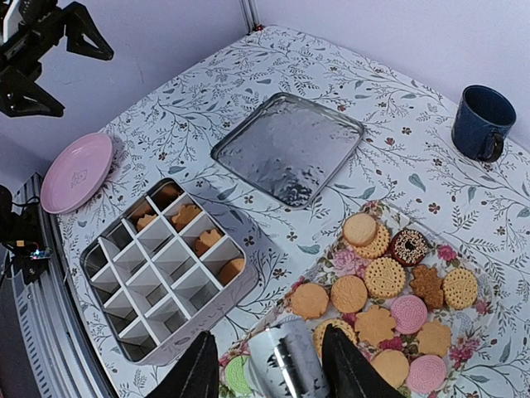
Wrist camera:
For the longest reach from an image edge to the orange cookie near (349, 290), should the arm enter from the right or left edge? left
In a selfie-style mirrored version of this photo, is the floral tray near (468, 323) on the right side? no
